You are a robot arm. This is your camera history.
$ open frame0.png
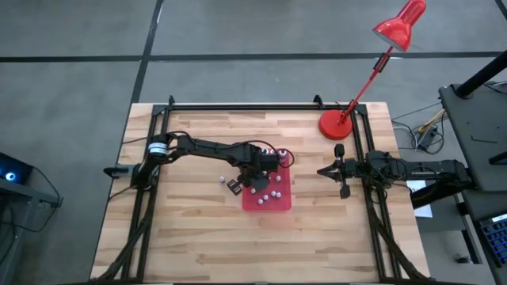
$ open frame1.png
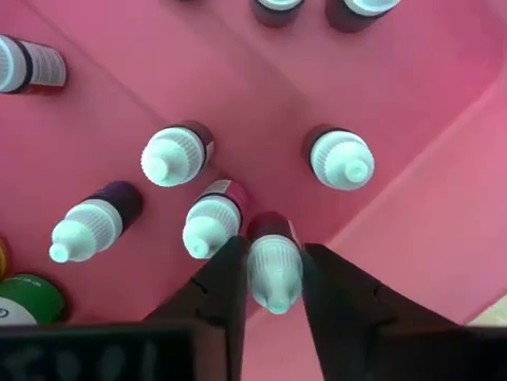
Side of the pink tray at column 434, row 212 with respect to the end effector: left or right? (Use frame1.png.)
right
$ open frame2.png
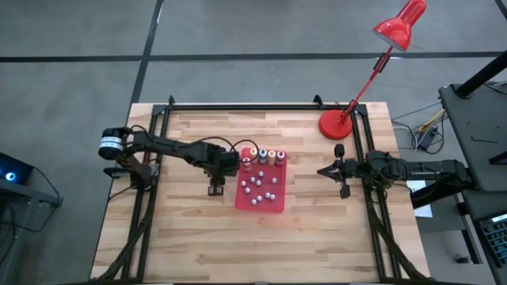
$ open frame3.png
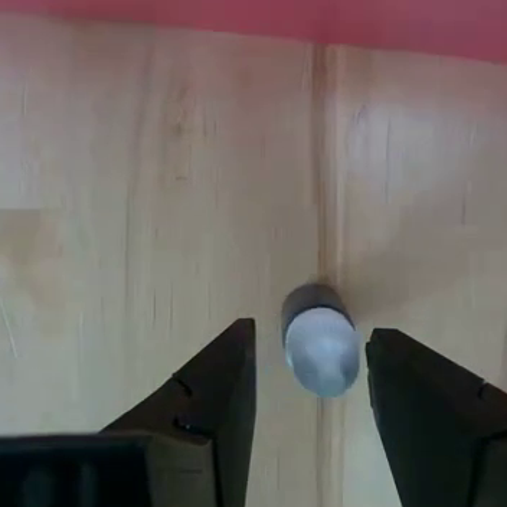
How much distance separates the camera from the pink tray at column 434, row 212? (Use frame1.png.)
5.6 inches
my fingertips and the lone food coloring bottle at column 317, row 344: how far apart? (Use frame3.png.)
0.2 inches
